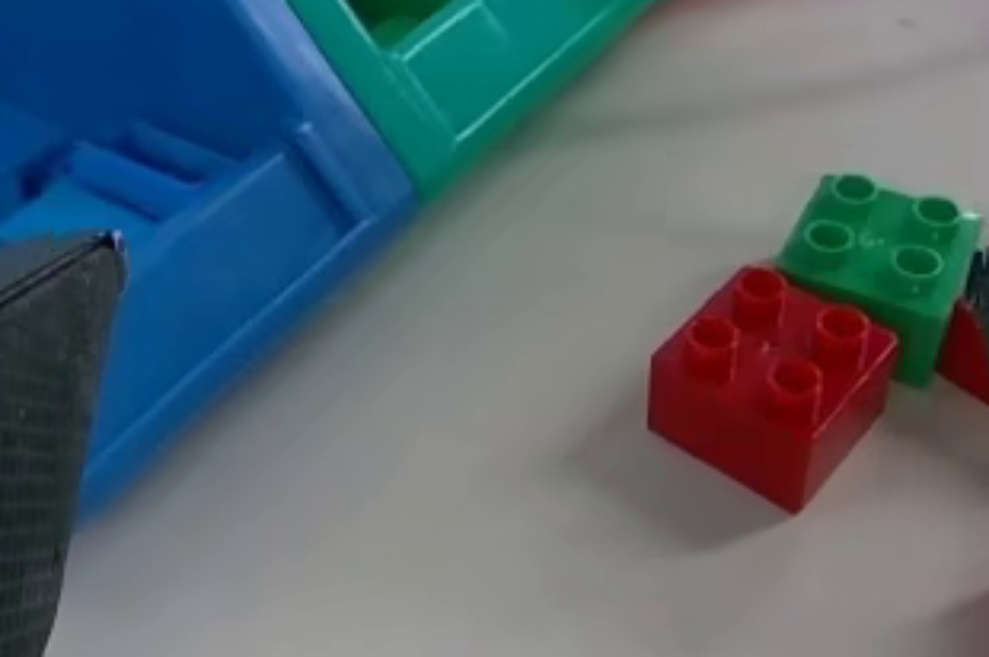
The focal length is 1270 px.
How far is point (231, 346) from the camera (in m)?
0.204
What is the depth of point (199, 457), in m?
0.233
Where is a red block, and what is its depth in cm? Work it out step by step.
Location: (770, 384)
Edge pixels: (684, 329), (860, 433)
Size in pixels = √((860 − 684)² + (433 − 329)²) = 204 px
Real size ≈ 3.5 cm
Distance from the camera = focal length × real size / size in pixels = 1270 × 3.5 / 204 = 21.8 cm
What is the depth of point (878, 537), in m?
0.209
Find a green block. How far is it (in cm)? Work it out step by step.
Location: (869, 247)
Edge pixels: (789, 240), (954, 300)
Size in pixels = √((954 − 789)² + (300 − 240)²) = 176 px
Real size ≈ 3.1 cm
Distance from the camera = focal length × real size / size in pixels = 1270 × 3.1 / 176 = 22.4 cm
